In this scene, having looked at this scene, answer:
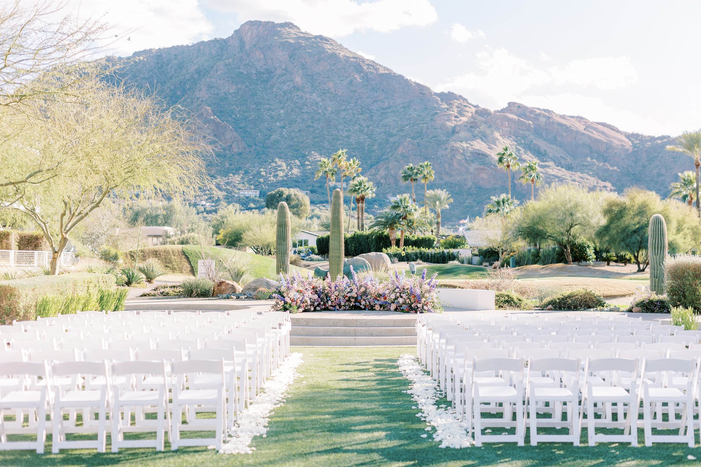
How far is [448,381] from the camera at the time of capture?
6719 millimetres

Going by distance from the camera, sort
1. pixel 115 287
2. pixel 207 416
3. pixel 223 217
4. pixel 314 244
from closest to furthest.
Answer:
pixel 207 416, pixel 115 287, pixel 223 217, pixel 314 244

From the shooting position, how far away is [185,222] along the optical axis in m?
70.7

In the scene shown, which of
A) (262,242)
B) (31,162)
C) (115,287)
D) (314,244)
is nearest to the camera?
(31,162)

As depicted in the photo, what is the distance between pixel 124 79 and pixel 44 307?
584 cm

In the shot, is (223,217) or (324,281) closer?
(324,281)

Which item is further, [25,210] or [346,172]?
[346,172]

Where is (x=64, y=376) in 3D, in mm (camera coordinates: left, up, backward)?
(3177, -1588, -5863)

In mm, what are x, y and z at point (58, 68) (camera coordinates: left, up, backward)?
(5192, 2926, -9391)

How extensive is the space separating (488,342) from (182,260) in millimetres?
31637

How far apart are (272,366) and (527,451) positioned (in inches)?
199

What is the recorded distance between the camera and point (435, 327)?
893 centimetres

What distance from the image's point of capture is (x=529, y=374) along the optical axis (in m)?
5.38

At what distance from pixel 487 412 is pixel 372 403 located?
141 cm

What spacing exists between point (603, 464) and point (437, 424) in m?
1.70

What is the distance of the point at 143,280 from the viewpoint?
81.5 feet

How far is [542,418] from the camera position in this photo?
18.8ft

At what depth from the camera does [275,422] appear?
5.84 metres

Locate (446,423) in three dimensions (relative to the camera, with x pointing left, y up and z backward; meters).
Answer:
(-1.05, -2.06, -5.75)

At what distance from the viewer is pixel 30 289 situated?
12.0 m

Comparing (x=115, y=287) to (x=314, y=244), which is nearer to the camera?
(x=115, y=287)

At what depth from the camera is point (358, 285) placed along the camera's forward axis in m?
15.3

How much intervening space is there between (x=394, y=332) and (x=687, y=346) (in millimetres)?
6095
